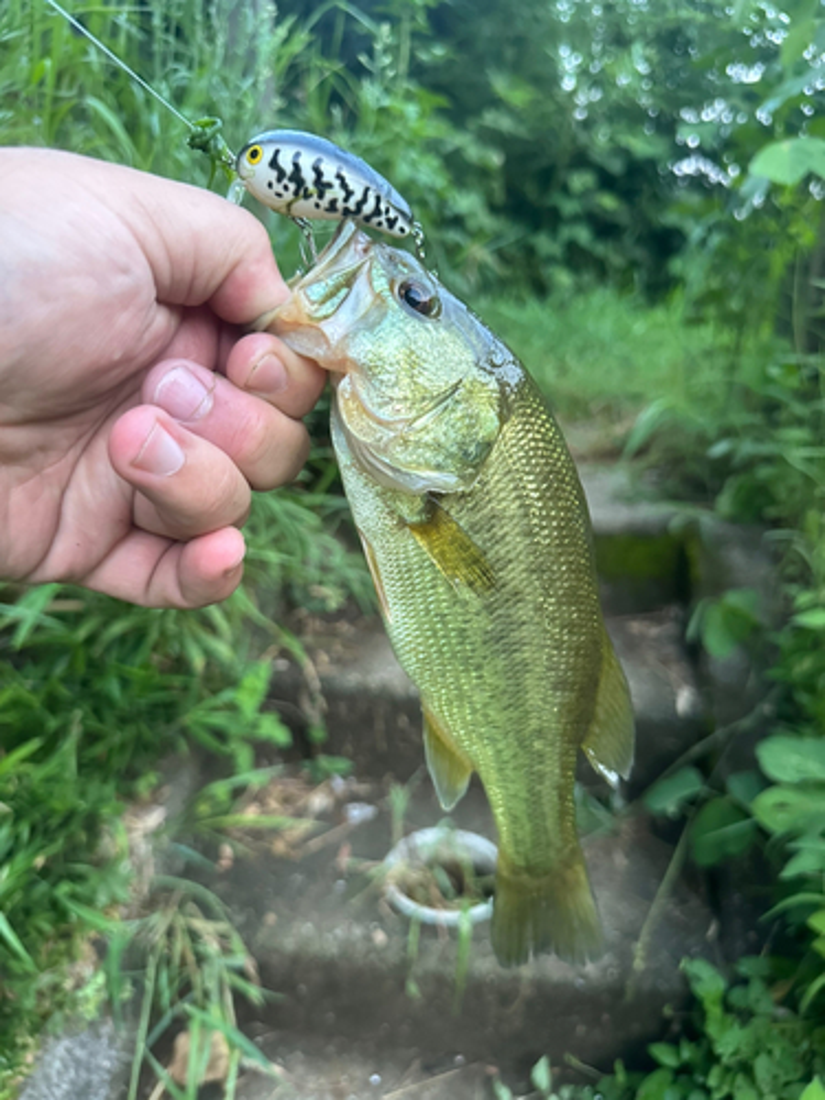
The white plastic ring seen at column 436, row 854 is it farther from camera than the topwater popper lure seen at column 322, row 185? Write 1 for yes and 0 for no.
1
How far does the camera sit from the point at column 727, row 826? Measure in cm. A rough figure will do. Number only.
58
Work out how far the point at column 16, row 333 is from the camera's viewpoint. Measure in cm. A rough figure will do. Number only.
35
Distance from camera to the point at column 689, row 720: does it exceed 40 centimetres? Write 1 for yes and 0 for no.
1
